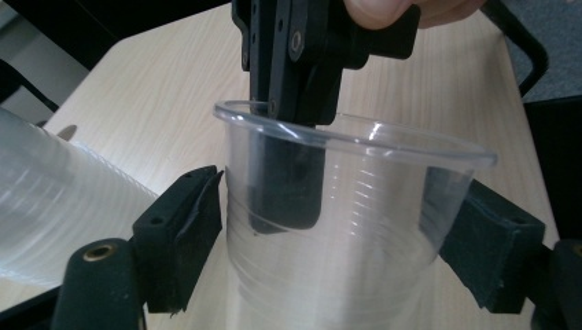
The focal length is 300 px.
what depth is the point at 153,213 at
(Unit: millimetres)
71 millimetres from the camera.

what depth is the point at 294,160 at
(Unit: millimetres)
67 millimetres from the camera.

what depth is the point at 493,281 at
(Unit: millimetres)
70 millimetres from the camera.

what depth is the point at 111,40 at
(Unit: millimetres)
1276 millimetres from the camera.

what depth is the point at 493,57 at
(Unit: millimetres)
210 millimetres from the camera.

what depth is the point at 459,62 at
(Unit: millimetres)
218 millimetres from the camera.

